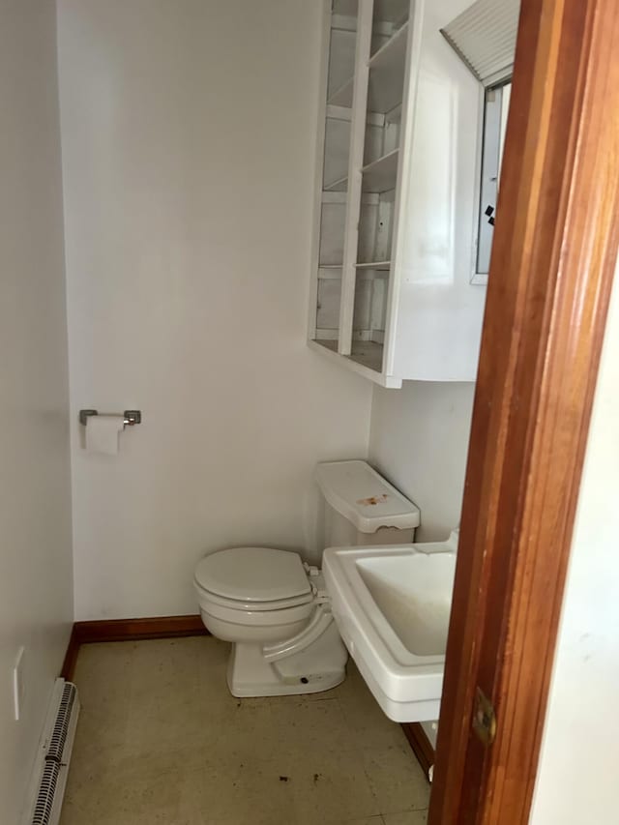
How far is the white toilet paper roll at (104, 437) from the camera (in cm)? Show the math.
Edges: (104, 414), (104, 454)
Actual size ≈ 14.1 cm
Size in pixels = 454 - 414 = 40 px
Focal length ≈ 630 px
Depth = focal length · actual size / size in pixels = 630 · 14.1 / 40 = 222.1 cm
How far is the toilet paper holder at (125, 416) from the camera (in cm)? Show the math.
Edges: (78, 417), (141, 418)
Actual size ≈ 23.0 cm
Size in pixels = √((141 - 78)² + (418 - 417)²) = 63 px
Depth = focal length · actual size / size in pixels = 630 · 23.0 / 63 = 230.0 cm
